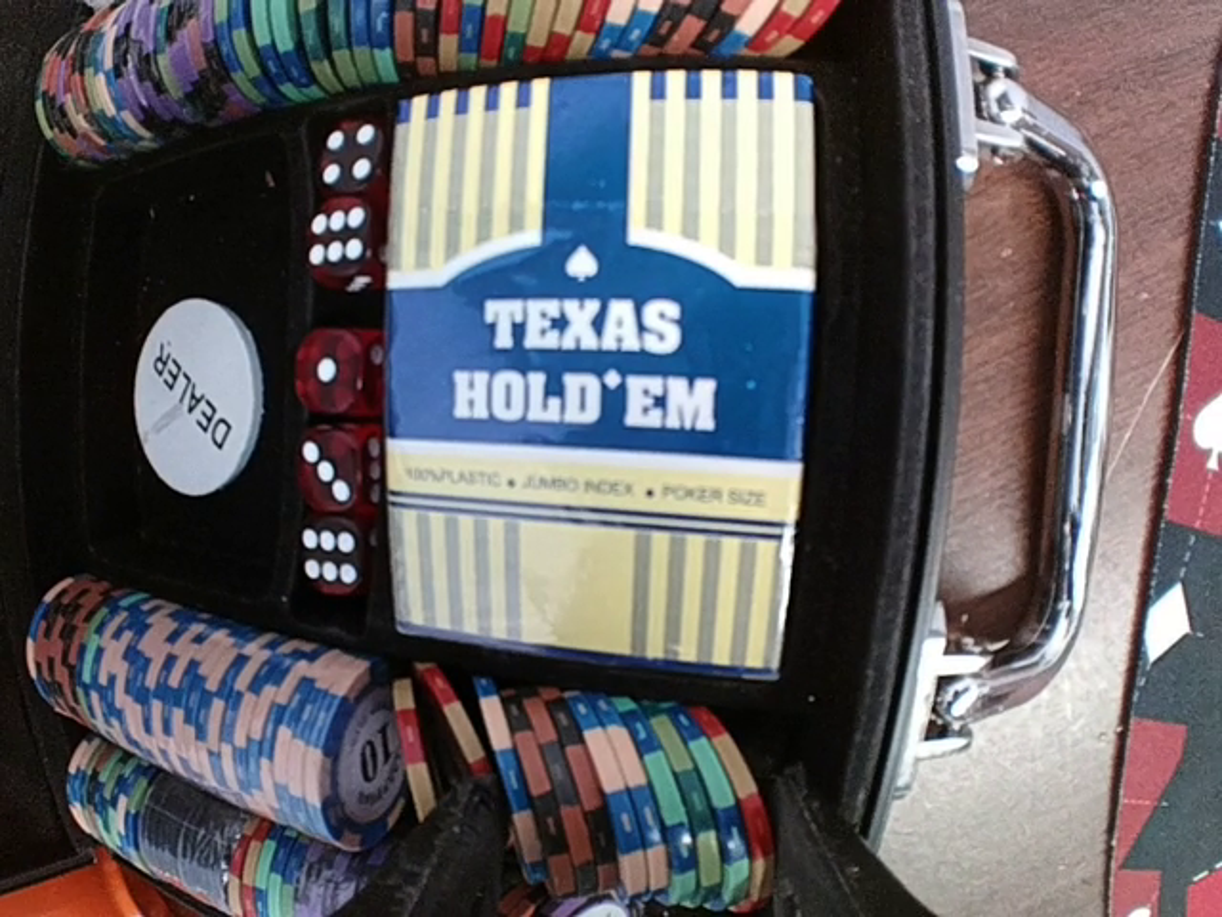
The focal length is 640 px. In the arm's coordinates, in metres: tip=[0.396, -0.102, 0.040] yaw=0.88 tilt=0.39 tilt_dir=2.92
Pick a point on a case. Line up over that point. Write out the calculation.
Case: at (898, 383)
Spot straight below the gripper: (635, 806)
Gap right in the image ≈ 0.035 m
Gap up in the image ≈ 0.066 m
Image right, in the arm's axes = (cos(yaw), sin(yaw)) = (cos(0.88), sin(0.88)) = (0.637, 0.771)
Image up, in the arm's axes = (-sin(yaw), cos(yaw)) = (-0.771, 0.637)
Move = gap right * image right + gap up * image up = 0.035 * (0.637, 0.771) + 0.066 * (-0.771, 0.637) = (-0.029, 0.069) m
Goal = tip + move = (0.396, -0.102) + (-0.029, 0.069) = (0.367, -0.033) m
Length of the move = sqrt((-0.029)^2 + 0.069^2) = 0.075 m
Lined up to begin with (within 0.02 m)? 0.075 >= 0.02, so no
